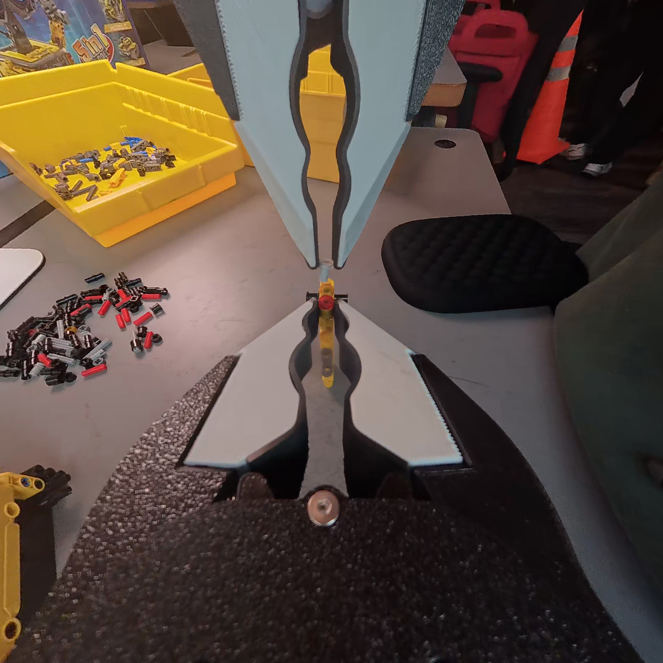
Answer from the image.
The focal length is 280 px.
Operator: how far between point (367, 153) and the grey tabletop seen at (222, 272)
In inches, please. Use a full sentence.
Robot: In the real scene, point (367, 153) and the grey tabletop seen at (222, 272) are separated by 8.7 inches, point to point.
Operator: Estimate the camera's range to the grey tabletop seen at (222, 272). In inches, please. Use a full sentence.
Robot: The distance from the camera to the grey tabletop seen at (222, 272) is 11.3 inches.
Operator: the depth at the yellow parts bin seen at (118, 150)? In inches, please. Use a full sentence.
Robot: From the lens, the yellow parts bin seen at (118, 150) is about 18.1 inches away.
